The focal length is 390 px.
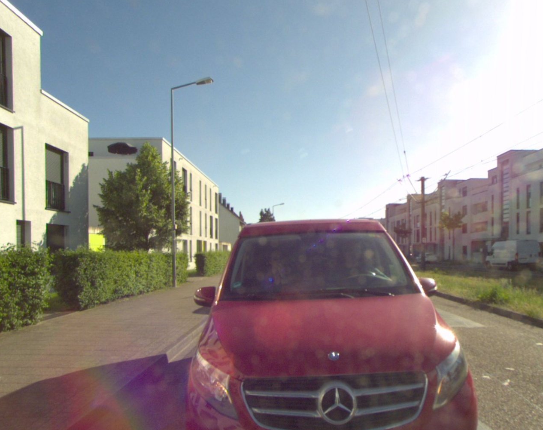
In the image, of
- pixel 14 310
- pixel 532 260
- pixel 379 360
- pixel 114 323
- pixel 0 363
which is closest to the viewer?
pixel 379 360

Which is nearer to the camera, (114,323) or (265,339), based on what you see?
(265,339)

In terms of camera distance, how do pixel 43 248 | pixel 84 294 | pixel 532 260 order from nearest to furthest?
pixel 84 294
pixel 43 248
pixel 532 260

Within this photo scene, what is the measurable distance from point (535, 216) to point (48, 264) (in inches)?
1763

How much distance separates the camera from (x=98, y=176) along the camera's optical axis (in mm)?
24170

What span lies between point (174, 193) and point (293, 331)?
1723cm

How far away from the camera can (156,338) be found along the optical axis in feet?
24.1

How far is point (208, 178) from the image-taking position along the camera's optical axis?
40.8 m

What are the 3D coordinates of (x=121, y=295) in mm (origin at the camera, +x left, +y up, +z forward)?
(4479, -2464, 11998)

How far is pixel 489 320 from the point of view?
27.0ft

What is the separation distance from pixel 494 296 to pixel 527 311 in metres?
1.16

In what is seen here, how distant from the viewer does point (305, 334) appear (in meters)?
2.50

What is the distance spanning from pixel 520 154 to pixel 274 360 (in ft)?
168

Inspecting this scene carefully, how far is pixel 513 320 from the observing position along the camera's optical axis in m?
7.68

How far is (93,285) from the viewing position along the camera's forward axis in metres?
10.4

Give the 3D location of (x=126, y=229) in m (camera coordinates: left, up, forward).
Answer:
(6.03, -0.69, 17.10)

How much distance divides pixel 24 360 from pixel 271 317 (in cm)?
498

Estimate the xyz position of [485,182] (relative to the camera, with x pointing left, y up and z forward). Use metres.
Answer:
(-32.32, 4.82, 57.03)

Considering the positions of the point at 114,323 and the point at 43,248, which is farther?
the point at 43,248

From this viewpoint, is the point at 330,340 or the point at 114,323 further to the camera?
the point at 114,323

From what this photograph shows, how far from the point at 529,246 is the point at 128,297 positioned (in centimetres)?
2987

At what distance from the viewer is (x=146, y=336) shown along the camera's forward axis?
7529 millimetres

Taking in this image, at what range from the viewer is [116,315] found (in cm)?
986
